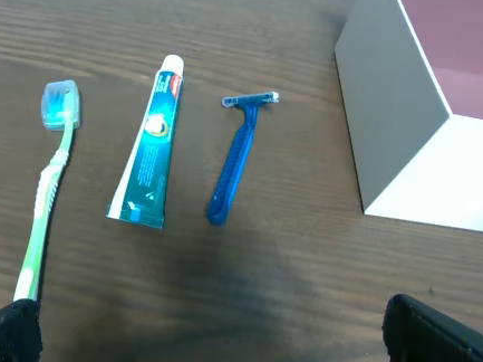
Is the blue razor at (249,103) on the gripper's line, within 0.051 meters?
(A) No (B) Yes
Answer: (B) Yes
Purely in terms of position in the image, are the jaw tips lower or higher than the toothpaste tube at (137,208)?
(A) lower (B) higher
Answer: (A) lower
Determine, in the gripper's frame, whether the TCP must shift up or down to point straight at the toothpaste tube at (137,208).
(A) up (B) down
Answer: (B) down
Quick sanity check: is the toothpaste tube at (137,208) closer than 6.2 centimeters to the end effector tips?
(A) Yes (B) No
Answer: (B) No
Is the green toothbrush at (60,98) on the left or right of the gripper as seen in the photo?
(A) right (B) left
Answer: (B) left
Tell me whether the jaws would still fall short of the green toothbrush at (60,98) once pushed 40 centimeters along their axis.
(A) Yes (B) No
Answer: (B) No
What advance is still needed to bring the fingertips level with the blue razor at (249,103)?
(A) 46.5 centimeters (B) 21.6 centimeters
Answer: (B) 21.6 centimeters
